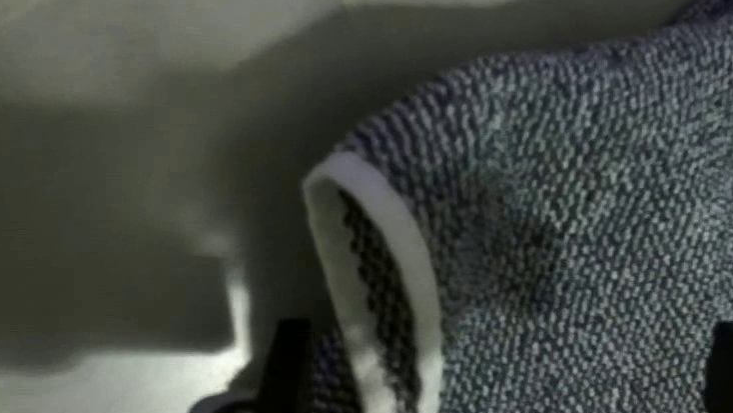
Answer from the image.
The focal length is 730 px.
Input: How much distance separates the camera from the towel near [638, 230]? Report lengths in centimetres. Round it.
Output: 19 centimetres
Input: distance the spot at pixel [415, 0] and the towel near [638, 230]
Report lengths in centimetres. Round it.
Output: 8 centimetres
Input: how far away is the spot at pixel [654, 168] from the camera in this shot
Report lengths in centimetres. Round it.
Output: 19 centimetres
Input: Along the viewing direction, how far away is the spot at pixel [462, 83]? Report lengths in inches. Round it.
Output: 6 inches
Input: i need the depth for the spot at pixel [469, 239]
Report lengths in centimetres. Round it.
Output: 16 centimetres
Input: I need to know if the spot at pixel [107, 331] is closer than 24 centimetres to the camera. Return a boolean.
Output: true
